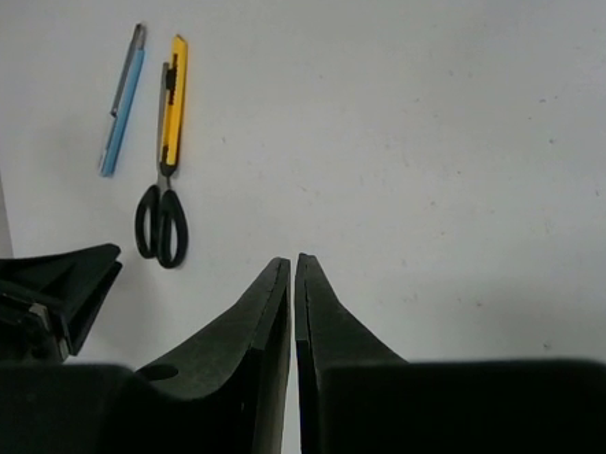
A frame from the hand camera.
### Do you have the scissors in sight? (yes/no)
Yes

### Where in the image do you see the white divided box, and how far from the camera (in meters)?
I can't tell, because I don't see any white divided box.

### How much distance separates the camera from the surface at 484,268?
About 0.256 m

